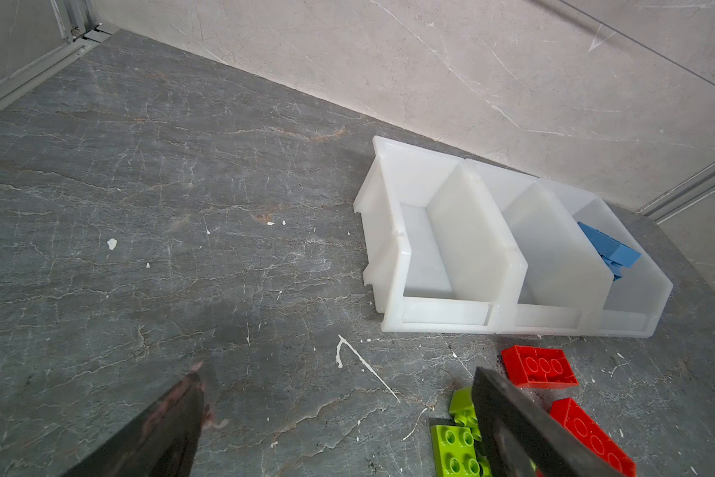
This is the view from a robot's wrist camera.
To make 'the blue rectangular plastic brick at x=611, y=248 is ___ the camera than the green brick at x=456, y=463' true, which would you put in the blank, closer to or farther from? Answer in JSON. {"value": "farther from"}
Imagine looking back at the camera from the far side of the scene. Would the blue rectangular plastic brick at x=611, y=248 be on your right or left compared to the green brick at x=456, y=463? Answer in JSON. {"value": "left"}
If a marble started at the blue rectangular plastic brick at x=611, y=248 and rolled straight toward the left edge of the photo, would it cross the photo's centre line? Answer in JSON. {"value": "yes"}
A horizontal line sweeps down the photo from the top edge. Which of the green brick at x=456, y=463 or the blue rectangular plastic brick at x=611, y=248 does it touch first? Answer in JSON. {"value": "the blue rectangular plastic brick"}
Judging sizes from this photo as if everything were the same distance away, would you underestimate or overestimate the size of the blue rectangular plastic brick at x=611, y=248 relative to the green brick at x=456, y=463? Answer in JSON. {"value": "underestimate"}
